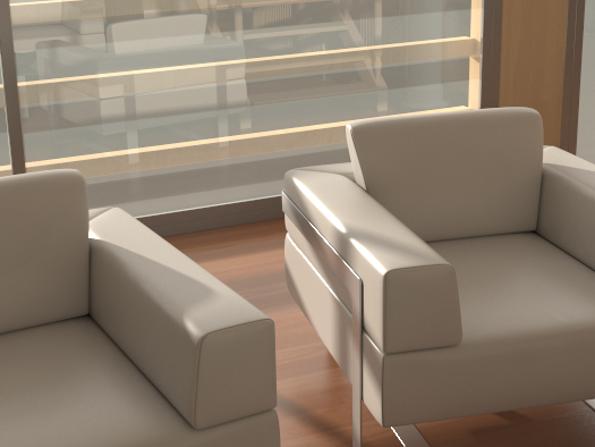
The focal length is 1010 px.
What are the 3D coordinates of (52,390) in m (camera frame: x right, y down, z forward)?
(-0.51, 0.35, 2.08)

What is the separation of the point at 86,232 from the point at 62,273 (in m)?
0.12

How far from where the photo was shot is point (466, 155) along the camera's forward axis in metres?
2.90

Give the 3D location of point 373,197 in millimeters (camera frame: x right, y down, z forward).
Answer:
(212, -72, 2843)

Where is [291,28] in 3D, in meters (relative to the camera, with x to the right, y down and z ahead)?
(-0.02, -0.81, 4.16)

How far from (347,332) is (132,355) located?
22.8 inches

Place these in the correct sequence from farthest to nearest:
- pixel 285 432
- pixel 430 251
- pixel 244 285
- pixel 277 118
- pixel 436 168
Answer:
pixel 277 118
pixel 244 285
pixel 436 168
pixel 285 432
pixel 430 251

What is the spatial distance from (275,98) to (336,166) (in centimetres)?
127

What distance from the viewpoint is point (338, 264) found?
8.30 ft

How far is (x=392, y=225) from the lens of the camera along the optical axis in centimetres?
250

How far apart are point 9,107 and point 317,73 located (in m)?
1.31

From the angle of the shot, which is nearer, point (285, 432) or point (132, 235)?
point (132, 235)

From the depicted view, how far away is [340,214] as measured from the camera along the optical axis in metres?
2.59

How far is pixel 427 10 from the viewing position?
4.41 metres

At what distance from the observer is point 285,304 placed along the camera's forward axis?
3.50 meters

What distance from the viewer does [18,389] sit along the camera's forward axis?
2083 mm

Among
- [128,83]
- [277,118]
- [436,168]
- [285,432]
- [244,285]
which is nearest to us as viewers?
[285,432]

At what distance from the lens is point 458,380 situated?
2349 millimetres

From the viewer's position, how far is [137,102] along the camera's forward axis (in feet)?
13.0

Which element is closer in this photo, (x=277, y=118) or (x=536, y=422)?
(x=536, y=422)

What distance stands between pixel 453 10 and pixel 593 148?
1107mm

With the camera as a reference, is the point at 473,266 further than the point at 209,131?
No

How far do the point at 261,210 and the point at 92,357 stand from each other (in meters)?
2.17
